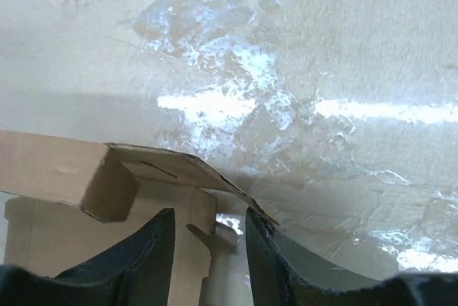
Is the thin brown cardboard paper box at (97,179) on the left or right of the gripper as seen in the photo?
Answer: Left.
